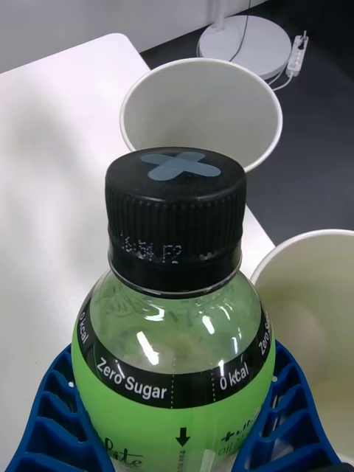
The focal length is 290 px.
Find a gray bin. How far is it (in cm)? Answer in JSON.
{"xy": [201, 110], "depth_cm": 48.5}
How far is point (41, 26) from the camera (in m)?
1.409
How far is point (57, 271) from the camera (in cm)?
53.9
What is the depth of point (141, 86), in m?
0.399
